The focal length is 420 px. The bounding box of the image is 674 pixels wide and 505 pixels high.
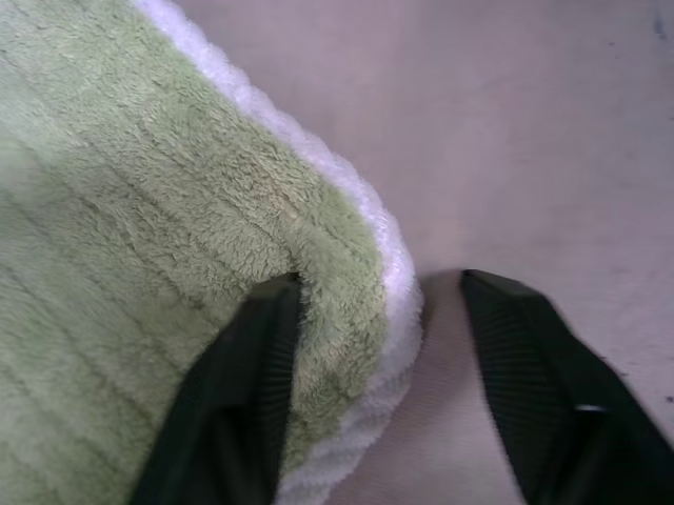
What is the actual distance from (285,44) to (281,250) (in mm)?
61

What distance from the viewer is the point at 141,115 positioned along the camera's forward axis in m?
0.100

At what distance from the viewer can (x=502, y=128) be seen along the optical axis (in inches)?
4.19

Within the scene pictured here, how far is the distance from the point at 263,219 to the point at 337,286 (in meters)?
0.023

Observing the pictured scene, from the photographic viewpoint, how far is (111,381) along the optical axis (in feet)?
0.288

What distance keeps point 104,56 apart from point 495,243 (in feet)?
0.356

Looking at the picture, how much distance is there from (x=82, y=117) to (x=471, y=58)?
0.100m

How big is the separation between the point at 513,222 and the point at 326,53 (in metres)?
0.067

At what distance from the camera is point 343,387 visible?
3.43 inches

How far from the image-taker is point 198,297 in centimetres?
9.4

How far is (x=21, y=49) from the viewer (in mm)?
104

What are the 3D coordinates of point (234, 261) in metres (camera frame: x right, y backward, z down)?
(-0.023, -0.094, 0.002)

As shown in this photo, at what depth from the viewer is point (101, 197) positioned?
9.7cm

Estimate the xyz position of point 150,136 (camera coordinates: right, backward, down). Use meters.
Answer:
(-0.045, -0.099, -0.028)

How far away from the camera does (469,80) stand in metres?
0.109

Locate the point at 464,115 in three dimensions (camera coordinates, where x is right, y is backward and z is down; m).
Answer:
(0.033, -0.108, -0.036)

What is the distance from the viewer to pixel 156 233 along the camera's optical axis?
96 mm

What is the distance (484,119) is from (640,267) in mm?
52
